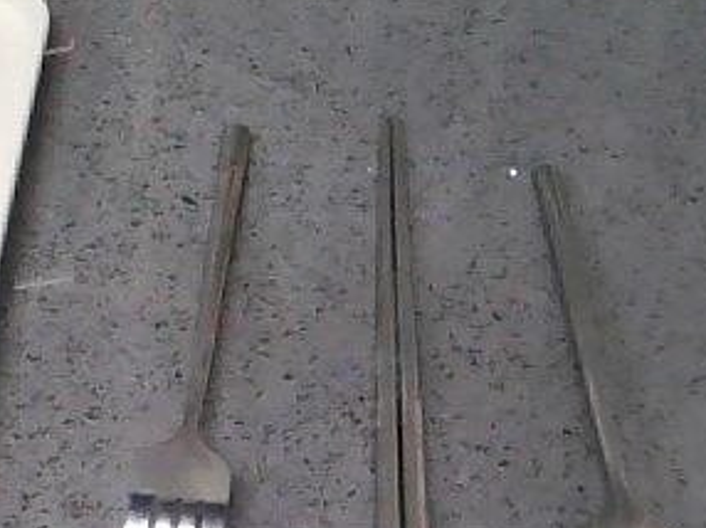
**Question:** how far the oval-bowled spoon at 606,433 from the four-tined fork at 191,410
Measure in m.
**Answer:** 0.110 meters

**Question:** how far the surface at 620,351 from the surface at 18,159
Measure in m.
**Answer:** 0.185 meters

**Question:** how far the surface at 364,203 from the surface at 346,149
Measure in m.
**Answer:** 0.025 meters

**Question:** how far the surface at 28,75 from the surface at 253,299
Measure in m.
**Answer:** 0.111 meters

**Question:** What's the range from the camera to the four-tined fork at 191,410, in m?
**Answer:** 0.317 meters

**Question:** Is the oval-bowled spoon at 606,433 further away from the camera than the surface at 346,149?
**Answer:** no

